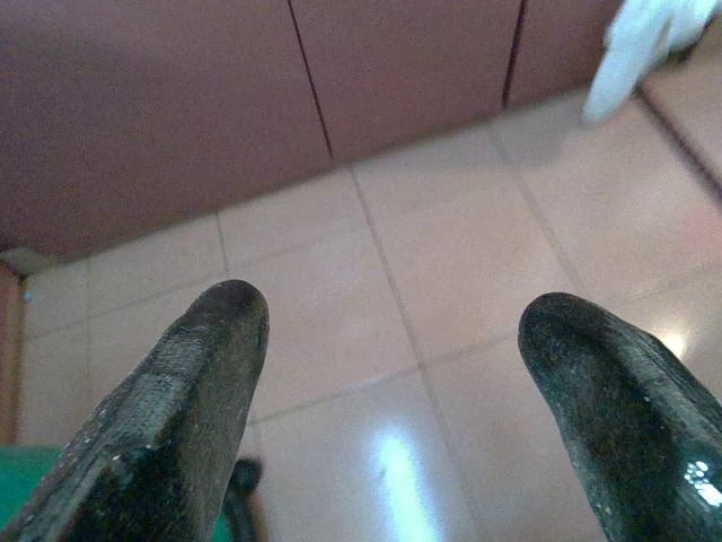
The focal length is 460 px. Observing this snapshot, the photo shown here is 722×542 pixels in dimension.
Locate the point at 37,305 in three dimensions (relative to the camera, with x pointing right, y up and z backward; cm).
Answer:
(-67.9, -7.7, -94.5)

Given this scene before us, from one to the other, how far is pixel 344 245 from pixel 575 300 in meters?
0.79

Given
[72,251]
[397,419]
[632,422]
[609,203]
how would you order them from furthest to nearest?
[72,251]
[609,203]
[397,419]
[632,422]

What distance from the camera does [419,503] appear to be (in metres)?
0.69

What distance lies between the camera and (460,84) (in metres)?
0.81

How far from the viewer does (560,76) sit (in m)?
0.86

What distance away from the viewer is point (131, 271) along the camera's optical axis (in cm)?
93.5

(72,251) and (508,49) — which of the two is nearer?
(508,49)

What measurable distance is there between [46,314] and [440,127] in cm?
88.6

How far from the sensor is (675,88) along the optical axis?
2.945 ft

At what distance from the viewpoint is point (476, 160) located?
903 millimetres

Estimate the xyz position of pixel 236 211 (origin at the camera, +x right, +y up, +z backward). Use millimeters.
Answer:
(-264, 118, -948)

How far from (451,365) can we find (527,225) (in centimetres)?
29.7

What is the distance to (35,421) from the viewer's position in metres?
0.84

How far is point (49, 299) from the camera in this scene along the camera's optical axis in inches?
37.20

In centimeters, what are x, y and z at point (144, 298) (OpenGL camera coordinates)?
(-43.3, -6.0, -90.2)

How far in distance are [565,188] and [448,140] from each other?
24.7 centimetres

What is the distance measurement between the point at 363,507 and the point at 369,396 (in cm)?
16.6

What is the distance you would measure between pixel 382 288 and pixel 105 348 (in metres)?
0.55

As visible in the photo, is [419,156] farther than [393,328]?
Yes

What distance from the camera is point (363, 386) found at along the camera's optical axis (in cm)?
76.8

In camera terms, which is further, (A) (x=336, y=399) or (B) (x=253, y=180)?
(B) (x=253, y=180)

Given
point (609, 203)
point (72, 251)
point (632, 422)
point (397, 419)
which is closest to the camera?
point (632, 422)
